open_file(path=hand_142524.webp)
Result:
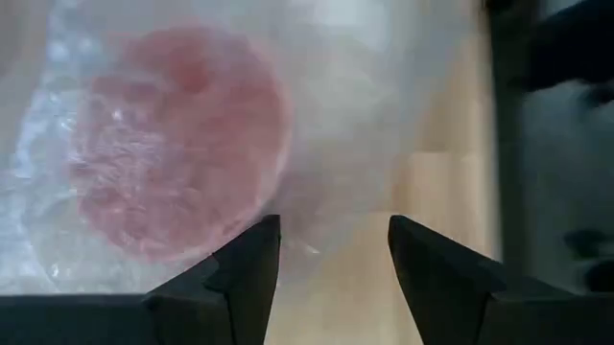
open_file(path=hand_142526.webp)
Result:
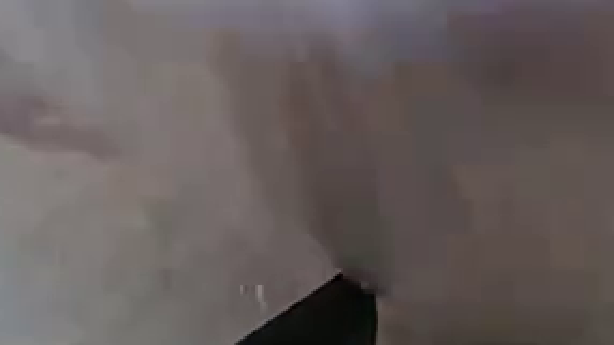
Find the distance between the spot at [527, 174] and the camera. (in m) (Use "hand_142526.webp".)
0.119
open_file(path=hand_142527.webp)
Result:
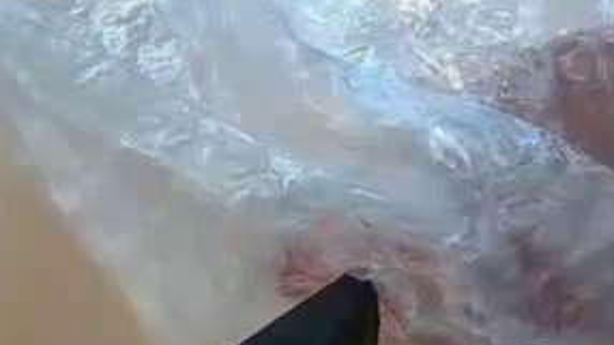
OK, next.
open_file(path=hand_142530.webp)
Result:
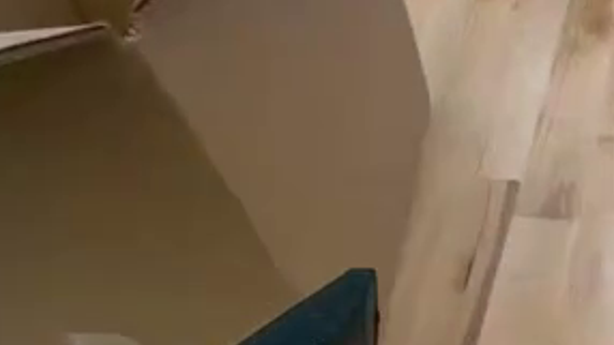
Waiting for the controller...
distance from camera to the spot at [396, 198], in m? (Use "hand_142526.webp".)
0.121
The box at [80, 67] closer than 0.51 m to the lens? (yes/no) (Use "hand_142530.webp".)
yes
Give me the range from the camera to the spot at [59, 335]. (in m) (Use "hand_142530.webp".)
0.416
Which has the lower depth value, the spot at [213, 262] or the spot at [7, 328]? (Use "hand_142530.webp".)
spot at [213, 262]
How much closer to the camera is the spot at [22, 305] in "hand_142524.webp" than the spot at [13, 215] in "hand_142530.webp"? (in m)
0.285
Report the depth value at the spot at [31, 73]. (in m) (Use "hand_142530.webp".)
0.244
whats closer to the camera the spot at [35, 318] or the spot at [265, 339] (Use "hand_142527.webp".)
spot at [265, 339]
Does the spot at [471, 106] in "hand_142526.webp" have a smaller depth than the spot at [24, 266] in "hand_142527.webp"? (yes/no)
yes
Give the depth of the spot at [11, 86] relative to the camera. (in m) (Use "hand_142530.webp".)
0.252
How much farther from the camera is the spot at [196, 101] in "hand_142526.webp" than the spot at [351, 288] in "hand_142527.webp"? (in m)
0.038
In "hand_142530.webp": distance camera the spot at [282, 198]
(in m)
0.313
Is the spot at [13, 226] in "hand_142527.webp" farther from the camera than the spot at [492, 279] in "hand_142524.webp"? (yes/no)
yes
